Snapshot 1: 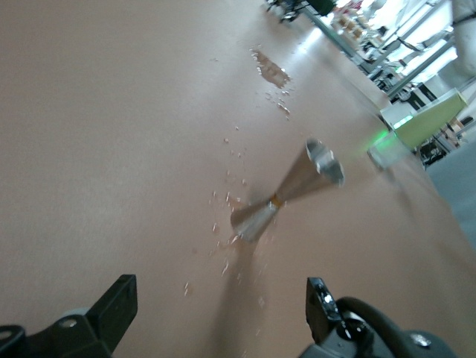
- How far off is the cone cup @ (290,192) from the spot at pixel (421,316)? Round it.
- Looks like 34 centimeters.
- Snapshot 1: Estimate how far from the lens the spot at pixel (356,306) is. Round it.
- The depth is 11 centimeters.
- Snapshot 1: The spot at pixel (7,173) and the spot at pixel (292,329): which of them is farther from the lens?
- Probably the spot at pixel (292,329).
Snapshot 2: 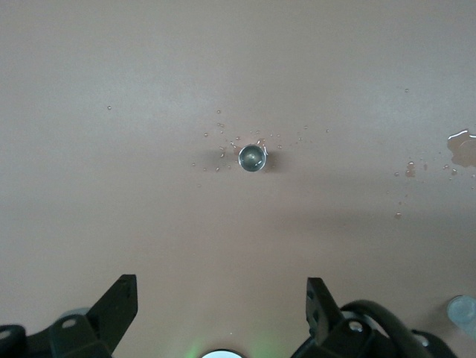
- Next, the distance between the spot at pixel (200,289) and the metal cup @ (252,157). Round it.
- About 34 centimeters.
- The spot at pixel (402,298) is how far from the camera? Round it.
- 67 centimeters, roughly.
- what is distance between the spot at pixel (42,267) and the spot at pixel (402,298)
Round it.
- The distance is about 85 centimeters.
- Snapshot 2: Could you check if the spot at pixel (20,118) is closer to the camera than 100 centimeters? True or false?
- true
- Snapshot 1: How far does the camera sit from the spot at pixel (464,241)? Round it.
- Its depth is about 84 centimeters.
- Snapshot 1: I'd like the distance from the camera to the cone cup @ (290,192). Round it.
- Its depth is about 28 centimeters.
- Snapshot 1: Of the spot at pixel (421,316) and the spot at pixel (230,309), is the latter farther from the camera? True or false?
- false
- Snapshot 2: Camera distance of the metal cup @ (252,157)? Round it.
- Roughly 57 centimeters.
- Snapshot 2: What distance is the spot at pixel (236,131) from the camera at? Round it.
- Estimated at 62 centimeters.
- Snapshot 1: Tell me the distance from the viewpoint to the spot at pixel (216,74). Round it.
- Approximately 49 centimeters.
